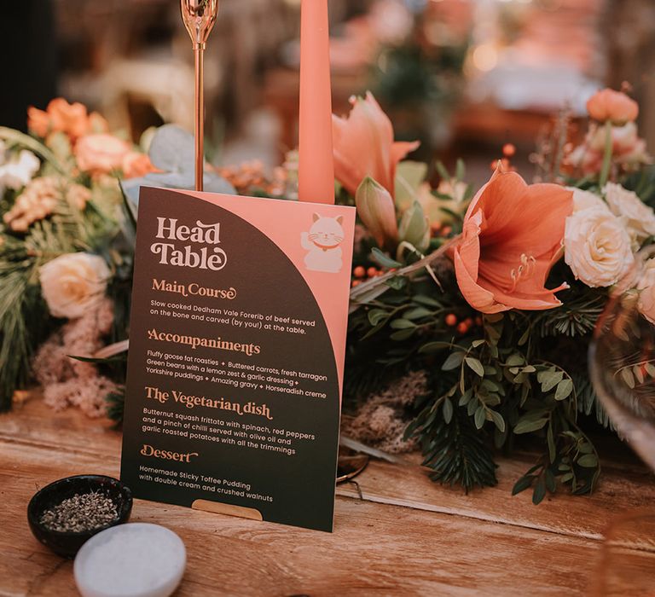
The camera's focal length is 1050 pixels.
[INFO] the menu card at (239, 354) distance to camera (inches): 31.2
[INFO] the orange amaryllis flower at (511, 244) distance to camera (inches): 32.2
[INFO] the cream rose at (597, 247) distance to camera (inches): 32.3
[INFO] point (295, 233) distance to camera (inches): 30.4
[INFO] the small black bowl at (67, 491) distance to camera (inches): 30.9
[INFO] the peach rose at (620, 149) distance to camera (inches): 40.4
